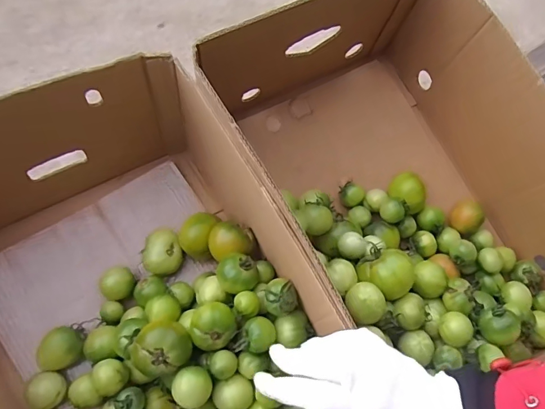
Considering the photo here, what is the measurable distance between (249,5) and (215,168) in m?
0.51

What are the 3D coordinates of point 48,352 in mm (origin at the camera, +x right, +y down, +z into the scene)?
(-250, 166, 502)

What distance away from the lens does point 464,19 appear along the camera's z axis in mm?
532

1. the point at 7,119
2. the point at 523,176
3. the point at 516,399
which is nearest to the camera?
the point at 516,399

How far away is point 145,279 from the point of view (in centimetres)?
56.7

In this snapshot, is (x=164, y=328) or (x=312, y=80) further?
(x=312, y=80)

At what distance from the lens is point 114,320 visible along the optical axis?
558mm

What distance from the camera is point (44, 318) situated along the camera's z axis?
0.56 m

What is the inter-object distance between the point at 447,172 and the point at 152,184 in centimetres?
45.9

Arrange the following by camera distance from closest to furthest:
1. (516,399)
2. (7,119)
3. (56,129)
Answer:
(516,399), (7,119), (56,129)

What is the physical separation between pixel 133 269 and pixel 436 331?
391mm

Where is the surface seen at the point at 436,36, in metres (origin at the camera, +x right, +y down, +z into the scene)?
(0.227, -0.233, 0.584)

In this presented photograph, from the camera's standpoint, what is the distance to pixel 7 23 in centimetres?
96.7

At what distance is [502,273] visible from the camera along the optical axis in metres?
0.60

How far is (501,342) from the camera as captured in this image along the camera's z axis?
49.0 centimetres

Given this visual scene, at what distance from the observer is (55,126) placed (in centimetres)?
51.2

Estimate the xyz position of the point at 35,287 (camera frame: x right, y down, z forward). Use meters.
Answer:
(-0.299, 0.105, 0.569)

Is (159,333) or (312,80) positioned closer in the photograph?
(159,333)

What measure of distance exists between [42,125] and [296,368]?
383 mm

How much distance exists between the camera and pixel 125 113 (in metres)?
0.54

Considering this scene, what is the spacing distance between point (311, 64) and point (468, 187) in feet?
1.03

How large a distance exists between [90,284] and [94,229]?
0.08 metres

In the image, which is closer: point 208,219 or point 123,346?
point 123,346
